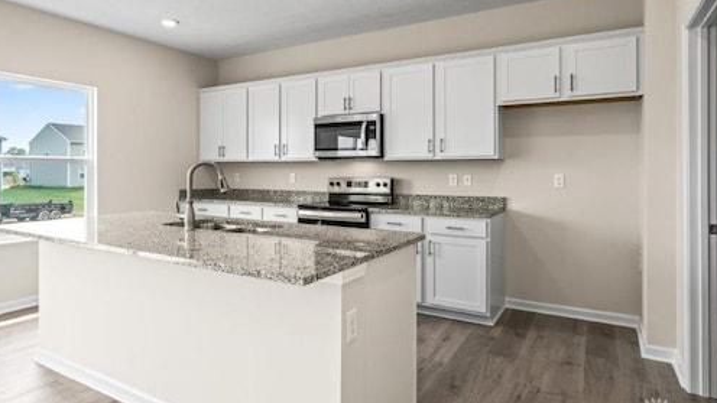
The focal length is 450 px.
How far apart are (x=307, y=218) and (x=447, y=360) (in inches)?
74.2

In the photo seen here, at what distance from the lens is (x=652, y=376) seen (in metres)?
2.78

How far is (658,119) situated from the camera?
2885 millimetres

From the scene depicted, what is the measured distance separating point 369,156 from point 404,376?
2.36 metres

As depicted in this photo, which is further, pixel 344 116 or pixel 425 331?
pixel 344 116

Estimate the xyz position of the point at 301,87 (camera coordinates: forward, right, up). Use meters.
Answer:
(4.67, -0.60, 1.20)

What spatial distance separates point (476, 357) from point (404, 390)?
3.17 ft

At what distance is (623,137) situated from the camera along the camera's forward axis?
3.59 m

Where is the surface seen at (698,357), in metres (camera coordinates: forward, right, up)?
(2.56, 1.83, -0.84)

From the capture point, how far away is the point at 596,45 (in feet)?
11.0

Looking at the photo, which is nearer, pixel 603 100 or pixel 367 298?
pixel 367 298

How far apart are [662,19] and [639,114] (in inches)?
32.2

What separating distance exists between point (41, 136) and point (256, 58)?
2418 mm

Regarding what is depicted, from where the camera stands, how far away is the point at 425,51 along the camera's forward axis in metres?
4.31

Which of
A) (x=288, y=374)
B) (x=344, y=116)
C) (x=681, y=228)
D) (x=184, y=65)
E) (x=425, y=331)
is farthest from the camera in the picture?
(x=184, y=65)

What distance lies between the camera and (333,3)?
3.78 meters

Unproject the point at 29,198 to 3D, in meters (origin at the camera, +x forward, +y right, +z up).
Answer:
(4.00, -2.98, 0.03)

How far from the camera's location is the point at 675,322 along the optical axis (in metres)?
2.96

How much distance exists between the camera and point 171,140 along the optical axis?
202 inches

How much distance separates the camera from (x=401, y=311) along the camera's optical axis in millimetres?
2167

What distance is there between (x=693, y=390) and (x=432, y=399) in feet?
4.67

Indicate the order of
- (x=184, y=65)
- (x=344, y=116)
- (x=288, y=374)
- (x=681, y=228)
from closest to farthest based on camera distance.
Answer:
(x=288, y=374) < (x=681, y=228) < (x=344, y=116) < (x=184, y=65)

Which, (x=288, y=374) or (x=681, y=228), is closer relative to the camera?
(x=288, y=374)
